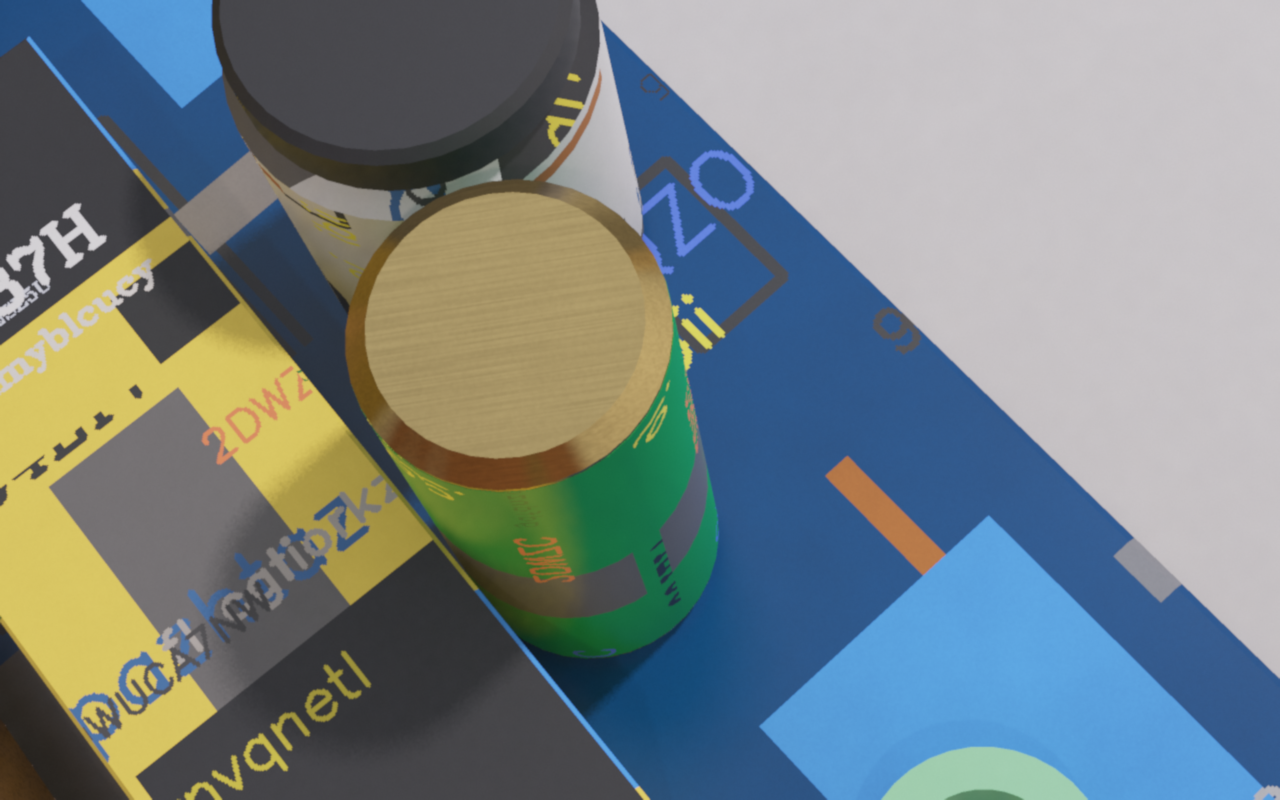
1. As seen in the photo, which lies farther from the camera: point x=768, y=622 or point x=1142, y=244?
I think point x=1142, y=244.
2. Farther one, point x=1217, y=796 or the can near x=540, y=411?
Point x=1217, y=796 is further away.
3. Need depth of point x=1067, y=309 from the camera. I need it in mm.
Around 1379 mm.
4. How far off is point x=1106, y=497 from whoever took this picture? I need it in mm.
Roughly 1342 mm from the viewpoint.
